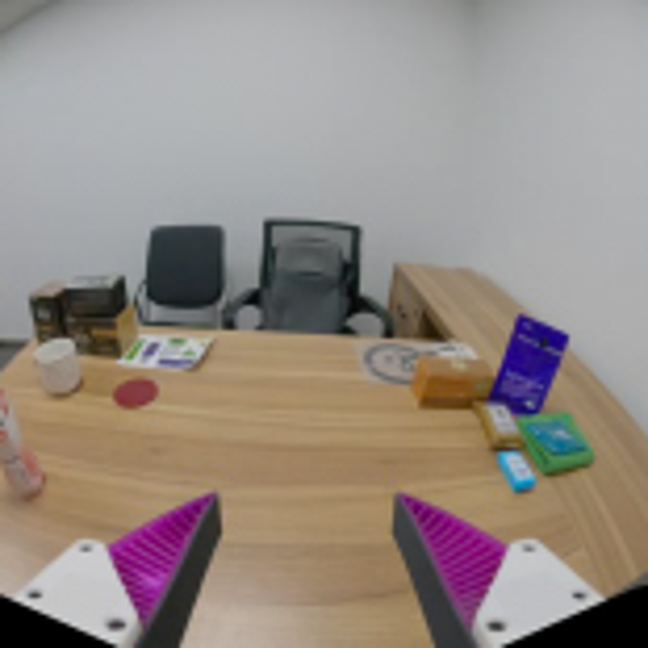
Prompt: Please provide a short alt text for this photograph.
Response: Gripper facing a wooden table with assorted items

Prompt: how far apart the cup located at column 60, row 365 and the bottle located at column 6, row 441
Give it in inches.
Response: Best guess: 10 inches.

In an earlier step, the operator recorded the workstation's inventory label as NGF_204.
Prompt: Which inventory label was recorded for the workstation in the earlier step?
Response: NGF_204

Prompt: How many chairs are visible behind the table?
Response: There are two chairs behind the table.

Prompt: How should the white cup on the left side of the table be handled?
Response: It should be grasped gently by its sides and kept upright, in case it contains liquid.

